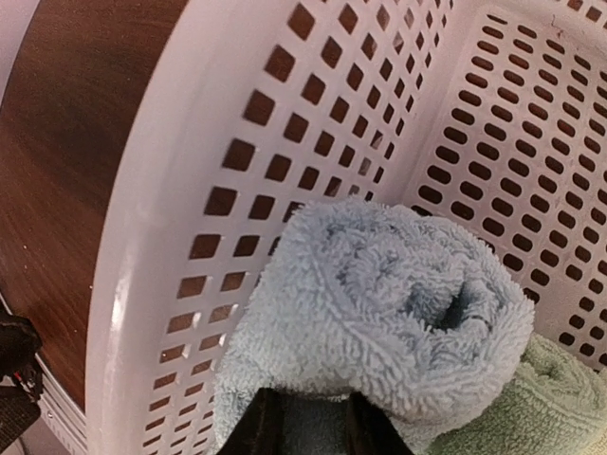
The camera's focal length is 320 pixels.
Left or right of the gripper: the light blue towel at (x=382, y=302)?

Looks like right.

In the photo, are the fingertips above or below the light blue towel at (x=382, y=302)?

The fingertips appear below the light blue towel at (x=382, y=302) in the photo.

